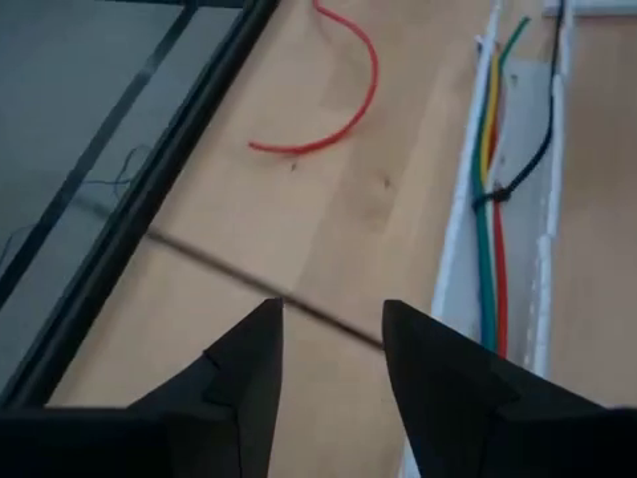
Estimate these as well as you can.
The surface at 73,170 is at a depth of 1413 mm.
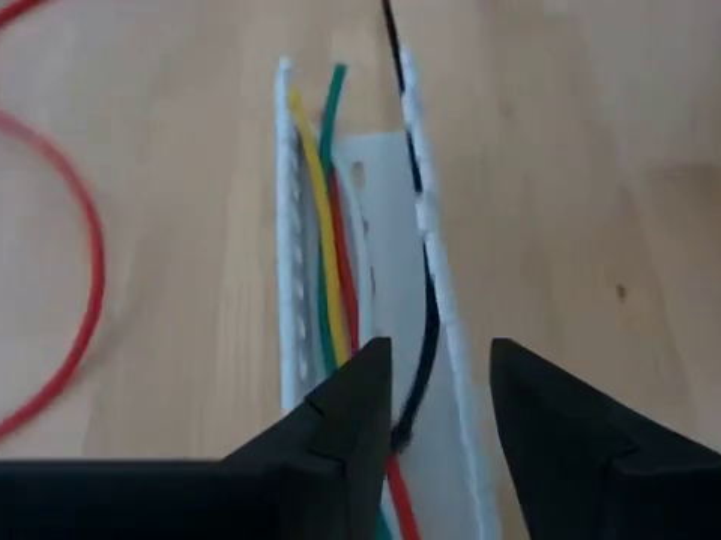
The surface at 570,180 is at a depth of 202 mm.
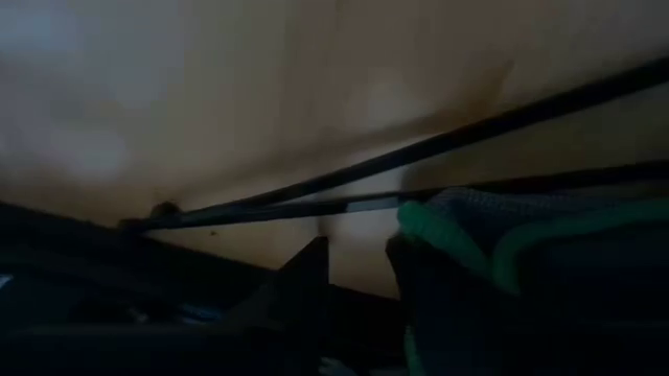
The surface at 299,118 is at a depth of 87 mm.
